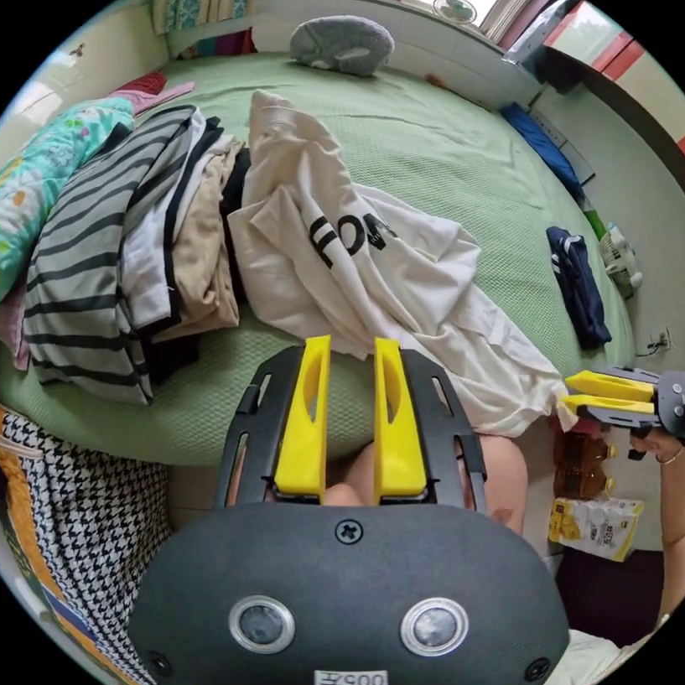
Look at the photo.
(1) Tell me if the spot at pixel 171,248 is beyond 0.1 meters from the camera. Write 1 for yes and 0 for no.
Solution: 1
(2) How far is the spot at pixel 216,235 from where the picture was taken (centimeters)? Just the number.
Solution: 22
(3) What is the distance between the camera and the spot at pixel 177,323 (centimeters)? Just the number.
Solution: 20
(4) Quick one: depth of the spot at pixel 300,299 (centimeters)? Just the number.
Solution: 28
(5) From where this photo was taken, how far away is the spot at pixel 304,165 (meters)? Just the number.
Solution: 0.23
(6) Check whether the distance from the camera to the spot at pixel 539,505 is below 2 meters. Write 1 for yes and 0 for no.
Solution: 1
